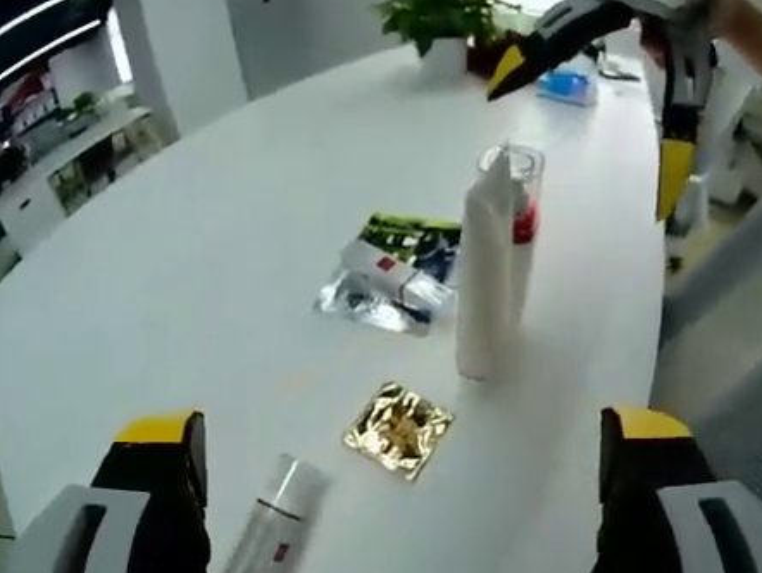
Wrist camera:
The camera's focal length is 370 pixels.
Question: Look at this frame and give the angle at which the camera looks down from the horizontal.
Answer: 45°

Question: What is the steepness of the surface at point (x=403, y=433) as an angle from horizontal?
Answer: 1°

